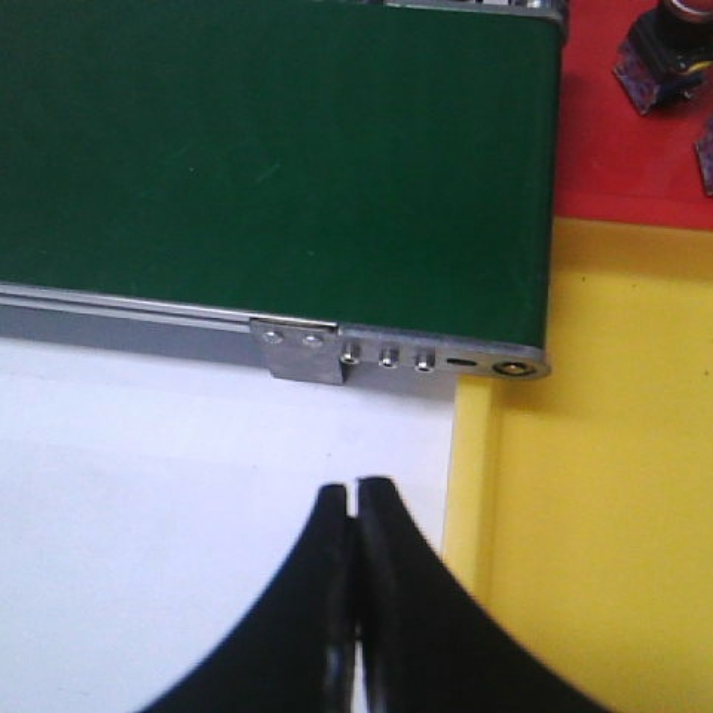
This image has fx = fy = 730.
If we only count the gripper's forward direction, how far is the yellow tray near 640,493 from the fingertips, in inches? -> Something like 6.8 inches.
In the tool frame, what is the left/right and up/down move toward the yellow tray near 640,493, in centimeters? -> You'd move 11.9 centimeters to the right and 9.9 centimeters down.
